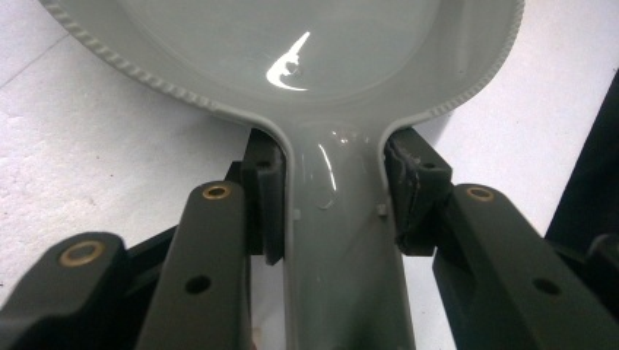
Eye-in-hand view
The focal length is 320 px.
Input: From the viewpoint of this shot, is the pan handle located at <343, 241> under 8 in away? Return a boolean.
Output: True
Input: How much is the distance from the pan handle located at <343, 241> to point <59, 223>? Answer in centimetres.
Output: My estimate is 8.7 cm.
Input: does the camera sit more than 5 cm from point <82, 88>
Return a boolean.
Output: True
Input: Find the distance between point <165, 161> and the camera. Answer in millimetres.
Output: It's 107 mm away.
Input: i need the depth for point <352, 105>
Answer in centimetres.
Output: It's about 11.1 cm away.
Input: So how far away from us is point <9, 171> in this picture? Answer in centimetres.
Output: 9.5 cm, roughly.
